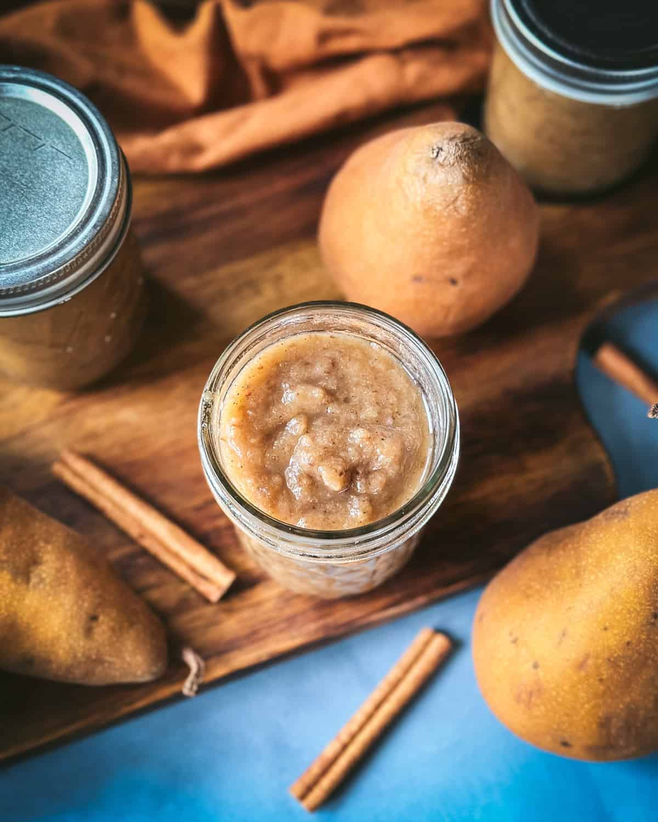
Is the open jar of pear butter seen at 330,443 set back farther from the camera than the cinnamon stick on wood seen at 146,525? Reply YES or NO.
NO
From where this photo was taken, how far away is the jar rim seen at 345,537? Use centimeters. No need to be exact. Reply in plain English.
In camera coordinates, the jar rim seen at 345,537 has a depth of 38 cm.
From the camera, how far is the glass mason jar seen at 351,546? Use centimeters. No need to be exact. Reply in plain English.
From the lens, the glass mason jar seen at 351,546 is about 39 cm away.
